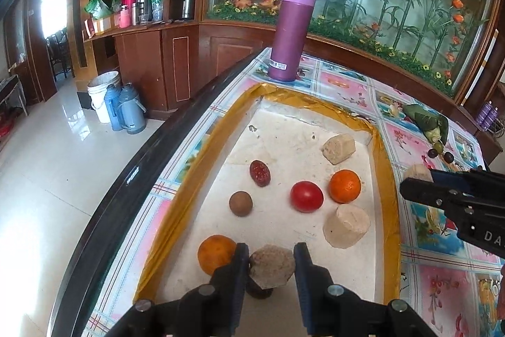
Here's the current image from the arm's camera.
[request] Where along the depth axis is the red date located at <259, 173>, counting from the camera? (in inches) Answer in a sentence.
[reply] The distance between the lens and the red date located at <259, 173> is 8.4 in.
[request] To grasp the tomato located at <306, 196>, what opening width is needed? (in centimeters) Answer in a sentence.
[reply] A gripper closing on the tomato located at <306, 196> needs an opening of about 3.3 cm.
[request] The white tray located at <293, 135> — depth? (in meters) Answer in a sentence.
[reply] In camera coordinates, the white tray located at <293, 135> has a depth of 0.277 m.
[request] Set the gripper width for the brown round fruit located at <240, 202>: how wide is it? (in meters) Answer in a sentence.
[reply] The physical width of the brown round fruit located at <240, 202> comes out to 0.021 m.
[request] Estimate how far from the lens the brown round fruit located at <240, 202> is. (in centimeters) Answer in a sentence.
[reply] Seen from the camera, the brown round fruit located at <240, 202> lies at a depth of 18.2 cm.
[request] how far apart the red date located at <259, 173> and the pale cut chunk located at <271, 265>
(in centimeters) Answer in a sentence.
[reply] A straight line from the red date located at <259, 173> to the pale cut chunk located at <271, 265> would be 12.1 cm long.
